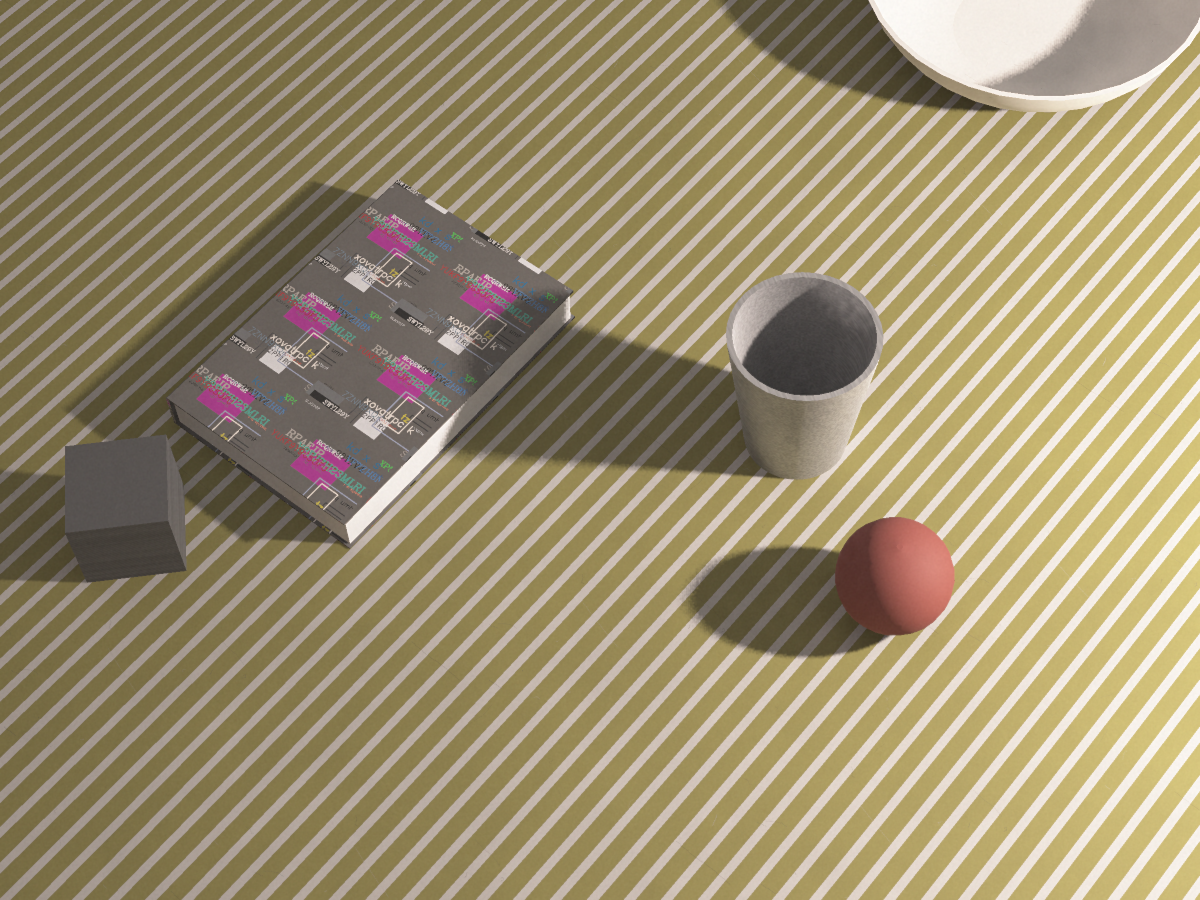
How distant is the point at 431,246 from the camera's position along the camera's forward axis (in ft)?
3.957

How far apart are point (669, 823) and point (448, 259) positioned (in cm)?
33.0

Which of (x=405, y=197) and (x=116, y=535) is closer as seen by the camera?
(x=116, y=535)

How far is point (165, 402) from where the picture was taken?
1186 mm

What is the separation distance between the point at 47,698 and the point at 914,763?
1.363 ft

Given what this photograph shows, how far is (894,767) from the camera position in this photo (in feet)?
3.500

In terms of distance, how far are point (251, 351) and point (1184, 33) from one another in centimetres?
53.7

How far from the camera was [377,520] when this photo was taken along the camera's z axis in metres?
1.145

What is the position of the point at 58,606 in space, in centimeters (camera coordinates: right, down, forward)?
(-26.7, 7.7, 112.3)

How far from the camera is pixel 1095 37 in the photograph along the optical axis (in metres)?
1.299

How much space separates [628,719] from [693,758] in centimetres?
3.7

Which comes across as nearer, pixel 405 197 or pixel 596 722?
pixel 596 722

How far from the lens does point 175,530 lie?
1.110 meters

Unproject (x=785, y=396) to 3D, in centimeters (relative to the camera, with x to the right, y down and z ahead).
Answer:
(8.7, -2.5, 107.2)

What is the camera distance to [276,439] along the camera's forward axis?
1144 mm

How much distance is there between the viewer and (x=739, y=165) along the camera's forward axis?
49.65 inches

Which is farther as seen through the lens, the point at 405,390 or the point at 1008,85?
the point at 1008,85
